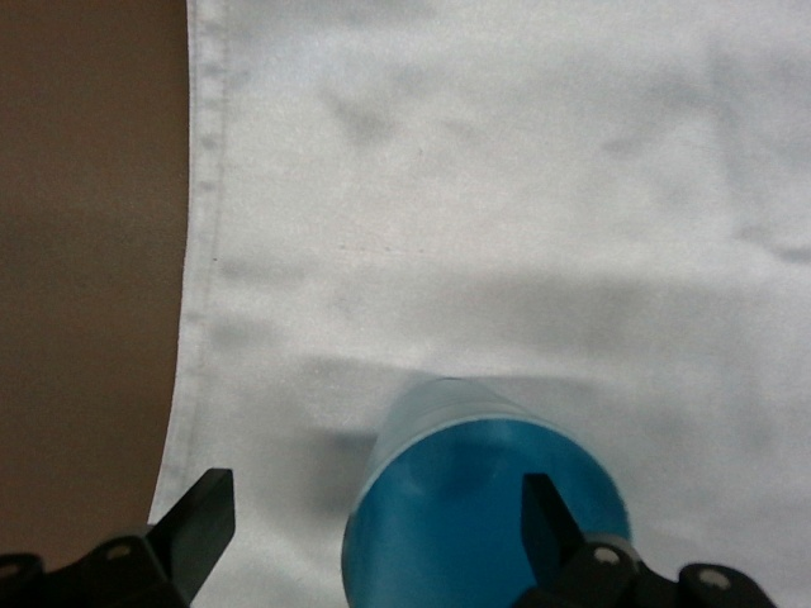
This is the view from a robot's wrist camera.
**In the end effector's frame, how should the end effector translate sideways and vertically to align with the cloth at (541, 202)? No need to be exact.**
right by 6 centimetres; up by 10 centimetres

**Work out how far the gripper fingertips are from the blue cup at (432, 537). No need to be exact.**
4 centimetres

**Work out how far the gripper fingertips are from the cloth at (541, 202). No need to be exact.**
13 centimetres

